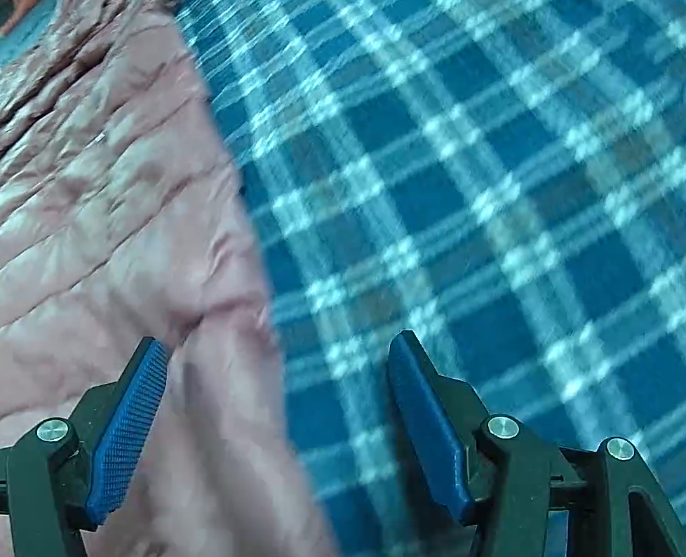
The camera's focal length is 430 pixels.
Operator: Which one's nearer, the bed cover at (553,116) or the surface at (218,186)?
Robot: bed cover at (553,116)
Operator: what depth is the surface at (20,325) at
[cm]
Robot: 18.3
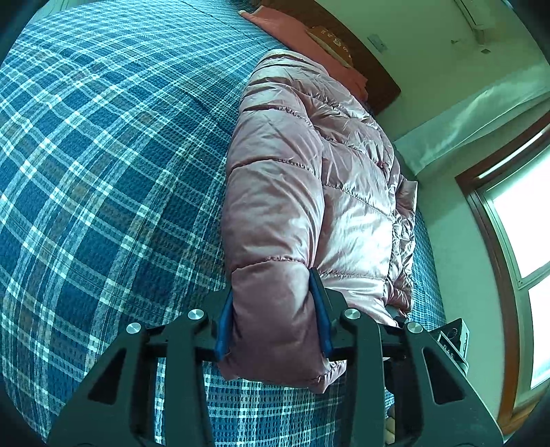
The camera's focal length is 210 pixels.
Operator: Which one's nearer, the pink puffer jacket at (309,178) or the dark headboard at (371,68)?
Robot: pink puffer jacket
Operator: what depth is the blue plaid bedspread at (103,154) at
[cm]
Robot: 11.0
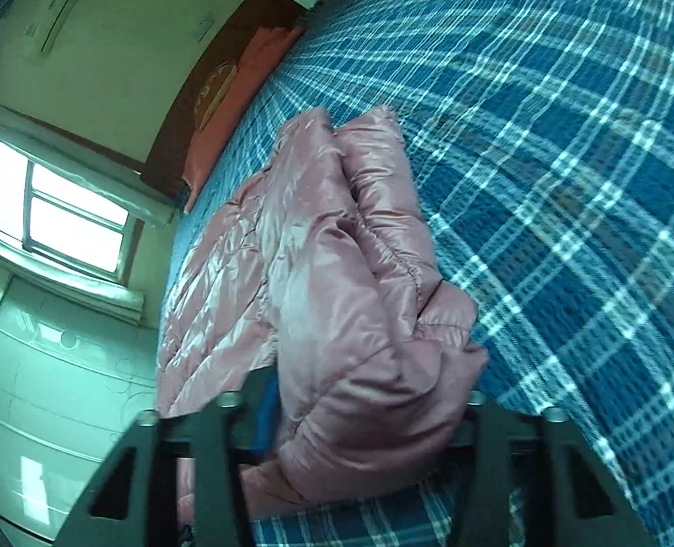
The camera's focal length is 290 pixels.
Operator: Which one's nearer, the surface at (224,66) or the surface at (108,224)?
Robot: surface at (224,66)
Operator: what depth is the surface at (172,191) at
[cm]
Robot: 157.9
